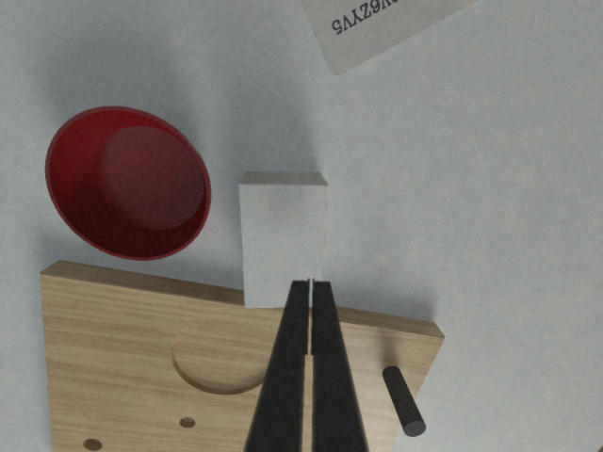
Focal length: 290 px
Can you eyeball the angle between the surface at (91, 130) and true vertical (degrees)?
20°
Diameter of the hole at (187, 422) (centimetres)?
0.8 cm
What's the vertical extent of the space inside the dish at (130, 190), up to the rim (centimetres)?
1.6 cm
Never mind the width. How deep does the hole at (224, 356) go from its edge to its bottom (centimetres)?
0.3 cm
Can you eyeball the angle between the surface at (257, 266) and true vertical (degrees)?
90°
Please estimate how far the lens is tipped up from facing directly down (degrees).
20°
